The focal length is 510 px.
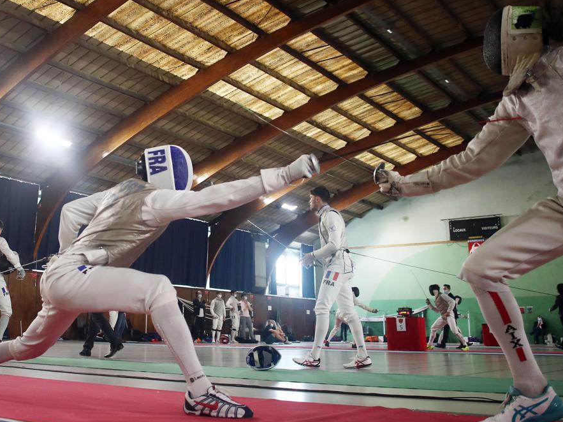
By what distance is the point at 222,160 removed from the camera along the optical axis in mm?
14553

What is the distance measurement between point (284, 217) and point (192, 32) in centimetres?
1037

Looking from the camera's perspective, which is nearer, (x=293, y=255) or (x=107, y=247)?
(x=107, y=247)

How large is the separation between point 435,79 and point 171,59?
7.04m

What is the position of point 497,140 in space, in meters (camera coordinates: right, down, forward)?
(0.92, -0.30, 2.17)

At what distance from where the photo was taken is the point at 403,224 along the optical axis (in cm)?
1993

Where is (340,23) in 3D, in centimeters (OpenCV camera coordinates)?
(132, -415, 1142)

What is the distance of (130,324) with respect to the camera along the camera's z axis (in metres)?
15.2

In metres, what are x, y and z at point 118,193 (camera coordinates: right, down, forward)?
(-0.83, -0.09, 2.66)

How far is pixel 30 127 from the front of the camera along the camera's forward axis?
496 inches

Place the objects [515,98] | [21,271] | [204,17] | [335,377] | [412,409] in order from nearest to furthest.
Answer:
[515,98], [412,409], [335,377], [21,271], [204,17]

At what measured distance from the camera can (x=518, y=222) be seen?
1.97 meters

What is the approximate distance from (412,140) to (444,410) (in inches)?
609

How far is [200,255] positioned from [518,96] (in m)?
16.8

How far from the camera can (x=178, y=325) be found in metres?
2.37

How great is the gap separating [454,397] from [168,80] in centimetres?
1053

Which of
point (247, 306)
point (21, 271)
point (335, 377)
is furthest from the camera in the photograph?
point (247, 306)

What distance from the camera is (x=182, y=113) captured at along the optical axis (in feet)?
43.2

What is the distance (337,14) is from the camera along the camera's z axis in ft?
33.3

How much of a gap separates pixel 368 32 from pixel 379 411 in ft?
35.0

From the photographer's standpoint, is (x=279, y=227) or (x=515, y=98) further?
(x=279, y=227)

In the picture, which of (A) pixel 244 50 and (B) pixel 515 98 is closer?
(B) pixel 515 98

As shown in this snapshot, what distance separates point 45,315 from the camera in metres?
2.71
